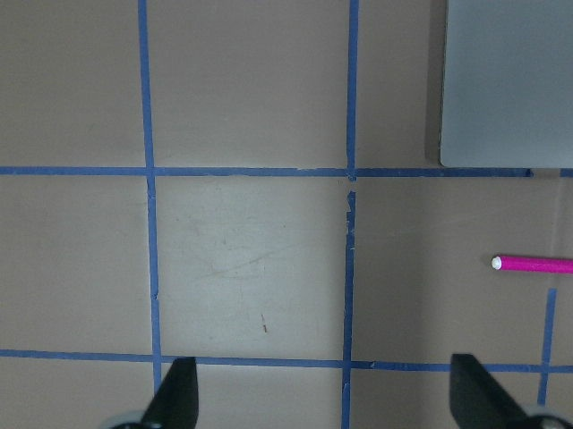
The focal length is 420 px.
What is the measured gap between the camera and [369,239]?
1.633 feet

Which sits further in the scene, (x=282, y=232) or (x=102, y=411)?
(x=102, y=411)

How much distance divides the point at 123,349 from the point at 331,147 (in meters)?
0.369

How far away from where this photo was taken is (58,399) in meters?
0.551

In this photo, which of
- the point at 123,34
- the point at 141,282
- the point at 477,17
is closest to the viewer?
the point at 477,17

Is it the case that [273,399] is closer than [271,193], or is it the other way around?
[271,193]

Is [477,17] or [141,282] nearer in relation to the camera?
[477,17]

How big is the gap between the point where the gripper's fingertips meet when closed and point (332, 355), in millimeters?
382

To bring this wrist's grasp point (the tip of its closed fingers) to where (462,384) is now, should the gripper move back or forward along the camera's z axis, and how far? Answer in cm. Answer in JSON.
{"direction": "back", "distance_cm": 2.5}

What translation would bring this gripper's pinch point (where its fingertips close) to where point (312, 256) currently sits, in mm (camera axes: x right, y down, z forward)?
(16, -9, 344)

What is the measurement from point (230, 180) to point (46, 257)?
0.841 ft

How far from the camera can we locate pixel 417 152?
48.0 centimetres

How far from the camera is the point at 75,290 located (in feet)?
1.730

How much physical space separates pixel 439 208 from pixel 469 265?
0.079 m

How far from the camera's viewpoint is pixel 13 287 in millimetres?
531

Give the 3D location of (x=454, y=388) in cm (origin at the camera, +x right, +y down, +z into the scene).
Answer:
(5.7, 5.9, 14.2)

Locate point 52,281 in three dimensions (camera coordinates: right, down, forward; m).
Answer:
(-0.301, 0.084, 0.527)

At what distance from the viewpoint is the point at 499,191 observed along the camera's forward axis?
0.481 meters

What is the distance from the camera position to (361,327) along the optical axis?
51.4cm

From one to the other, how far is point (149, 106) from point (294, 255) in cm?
24.7

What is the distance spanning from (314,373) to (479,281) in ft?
0.759

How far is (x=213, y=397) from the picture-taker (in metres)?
0.538

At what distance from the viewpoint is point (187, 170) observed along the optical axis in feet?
1.633

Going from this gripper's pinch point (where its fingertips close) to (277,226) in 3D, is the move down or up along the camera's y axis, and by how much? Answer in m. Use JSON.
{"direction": "up", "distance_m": 0.045}

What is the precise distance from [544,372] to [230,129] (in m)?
0.484

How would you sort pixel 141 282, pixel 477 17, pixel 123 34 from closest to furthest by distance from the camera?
pixel 477 17, pixel 123 34, pixel 141 282

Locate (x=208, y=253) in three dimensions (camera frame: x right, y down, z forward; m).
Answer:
(-0.099, 0.046, 0.511)
